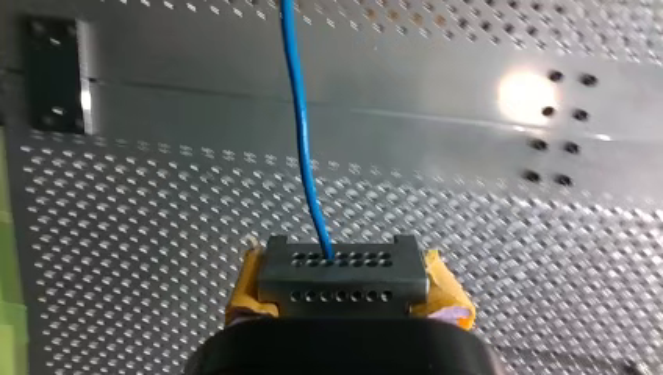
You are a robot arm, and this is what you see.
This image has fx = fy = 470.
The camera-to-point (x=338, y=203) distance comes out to 18.0 inches.
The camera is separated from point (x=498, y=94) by 16.6 inches.
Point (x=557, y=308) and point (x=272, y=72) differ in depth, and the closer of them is point (x=272, y=72).
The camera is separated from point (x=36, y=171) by 17.9 inches.
